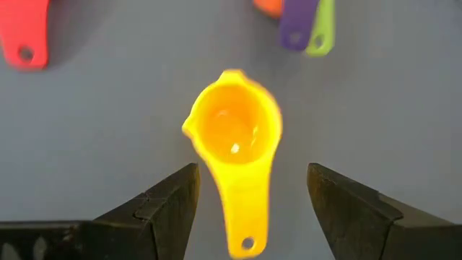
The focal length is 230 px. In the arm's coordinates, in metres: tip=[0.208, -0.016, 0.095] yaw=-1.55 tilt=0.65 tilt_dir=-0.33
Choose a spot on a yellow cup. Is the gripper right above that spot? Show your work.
Yellow cup: at (233, 123)
Going straight down, the gripper lands at: (227, 179)
Error right in the picture ≈ 0.014 m
Error up in the picture ≈ 0.054 m
Picture right, in the arm's axes = (cos(yaw), sin(yaw)) = (cos(-1.55), sin(-1.55)) = (0.021, -1.000)
Picture up, in the arm's axes = (-sin(yaw), cos(yaw)) = (1.000, 0.021)
Move = error right × picture right + error up × picture up = 0.014 × (0.021, -1.000) + 0.054 × (1.000, 0.021) = (0.054, -0.013) m
New position = tip + move = (0.208, -0.016) + (0.054, -0.013) = (0.262, -0.029) m
Length of the move = √(0.054² + (-0.013)²) = 0.056 m
Lined up (within 0.02 m)? 0.056 ≥ 0.02, so no
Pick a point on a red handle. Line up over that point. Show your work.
Red handle: at (23, 13)
Going straight down, the gripper lands at: (227, 179)
Error right in the picture ≈ -0.160 m
Error up in the picture ≈ 0.130 m
Picture right, in the arm's axes = (cos(yaw), sin(yaw)) = (cos(-1.55), sin(-1.55)) = (0.021, -1.000)
Picture up, in the arm's axes = (-sin(yaw), cos(yaw)) = (1.000, 0.021)
Move = error right × picture right + error up × picture up = -0.160 × (0.021, -1.000) + 0.130 × (1.000, 0.021) = (0.127, 0.163) m
New position = tip + move = (0.208, -0.016) + (0.127, 0.163) = (0.335, 0.147) m
Length of the move = √(0.127² + 0.163²) = 0.207 m
Already lined up (within 0.02 m)? 0.207 ≥ 0.02, so no
